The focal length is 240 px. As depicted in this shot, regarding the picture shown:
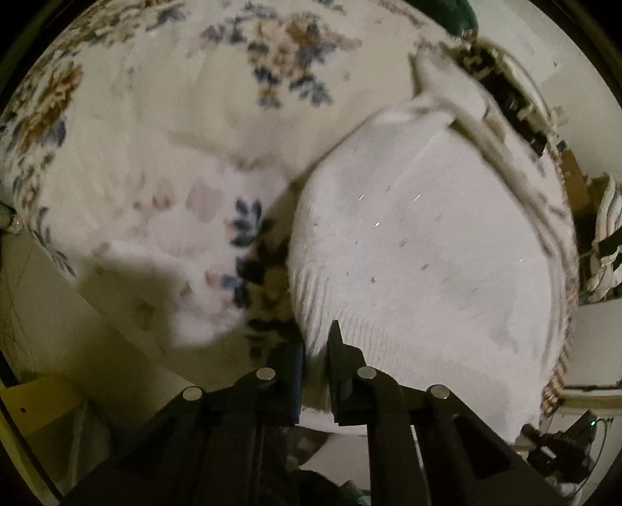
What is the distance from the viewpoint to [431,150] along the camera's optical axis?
19.9 centimetres

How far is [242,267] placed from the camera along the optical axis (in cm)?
16.8

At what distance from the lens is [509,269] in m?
0.22

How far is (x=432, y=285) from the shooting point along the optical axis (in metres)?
0.19

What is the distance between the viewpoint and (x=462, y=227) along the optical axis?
201 mm

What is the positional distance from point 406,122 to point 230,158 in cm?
17.3

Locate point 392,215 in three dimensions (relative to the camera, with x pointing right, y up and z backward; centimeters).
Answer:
(6.5, 3.8, -18.1)

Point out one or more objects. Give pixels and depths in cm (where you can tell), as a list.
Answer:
- cream floral bedspread (187, 97)
- fluffy pale cloth (414, 259): 18.8 cm

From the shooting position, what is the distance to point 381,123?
0.19m

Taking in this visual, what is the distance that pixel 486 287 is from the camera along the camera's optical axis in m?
0.21

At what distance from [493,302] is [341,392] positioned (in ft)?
0.79

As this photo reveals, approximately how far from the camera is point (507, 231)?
220mm

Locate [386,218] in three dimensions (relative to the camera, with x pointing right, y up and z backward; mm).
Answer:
(59, 35, -180)

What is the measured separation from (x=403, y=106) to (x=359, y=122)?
0.219 feet

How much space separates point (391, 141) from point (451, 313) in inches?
6.74
